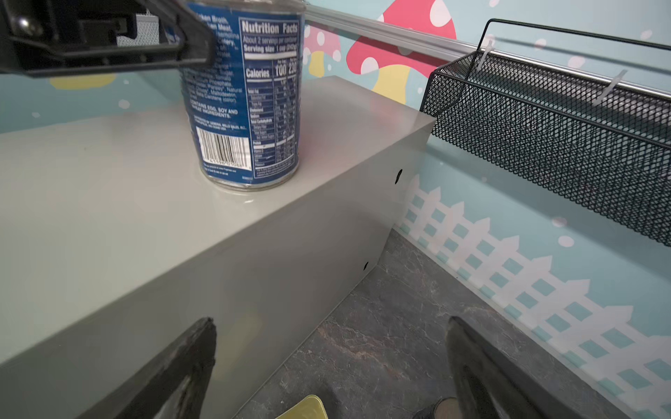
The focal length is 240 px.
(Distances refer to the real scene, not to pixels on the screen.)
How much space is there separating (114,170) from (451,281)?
639mm

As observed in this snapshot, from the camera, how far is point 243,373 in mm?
292

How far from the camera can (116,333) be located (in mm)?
124

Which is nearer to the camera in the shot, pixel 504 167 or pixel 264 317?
pixel 264 317

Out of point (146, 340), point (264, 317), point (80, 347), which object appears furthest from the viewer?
point (264, 317)

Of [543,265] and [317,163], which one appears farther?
[543,265]

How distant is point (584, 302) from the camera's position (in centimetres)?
44.4

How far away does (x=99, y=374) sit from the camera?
0.426 ft

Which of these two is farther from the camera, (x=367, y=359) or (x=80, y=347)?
(x=367, y=359)

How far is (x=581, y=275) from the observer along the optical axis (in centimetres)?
43.4

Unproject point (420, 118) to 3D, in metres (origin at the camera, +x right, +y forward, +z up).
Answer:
(0.132, 0.342, 0.111)

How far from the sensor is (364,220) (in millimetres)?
336

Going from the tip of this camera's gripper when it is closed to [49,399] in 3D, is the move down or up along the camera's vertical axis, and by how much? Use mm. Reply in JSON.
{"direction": "down", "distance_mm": 41}

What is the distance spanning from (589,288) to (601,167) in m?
0.319

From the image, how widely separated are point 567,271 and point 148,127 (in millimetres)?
695

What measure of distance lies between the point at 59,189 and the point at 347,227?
0.832 feet

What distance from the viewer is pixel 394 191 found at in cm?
37.6

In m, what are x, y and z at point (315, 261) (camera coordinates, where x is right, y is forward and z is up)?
(-0.017, 0.280, -0.068)

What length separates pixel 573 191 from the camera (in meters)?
0.273

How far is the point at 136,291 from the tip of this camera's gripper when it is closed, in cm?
10.3

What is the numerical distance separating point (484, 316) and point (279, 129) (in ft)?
1.938

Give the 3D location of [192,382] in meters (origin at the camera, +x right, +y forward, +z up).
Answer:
(-0.047, 0.080, -0.059)

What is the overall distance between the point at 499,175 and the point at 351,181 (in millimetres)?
401

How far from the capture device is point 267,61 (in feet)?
0.444

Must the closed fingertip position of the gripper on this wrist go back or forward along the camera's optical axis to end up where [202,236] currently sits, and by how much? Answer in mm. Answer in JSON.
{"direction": "forward", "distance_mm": 55}

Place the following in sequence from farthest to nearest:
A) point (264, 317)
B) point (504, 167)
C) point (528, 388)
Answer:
point (504, 167)
point (264, 317)
point (528, 388)

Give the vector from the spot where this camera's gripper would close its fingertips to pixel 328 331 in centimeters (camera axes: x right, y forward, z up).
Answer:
(-0.2, 36.0, -18.8)
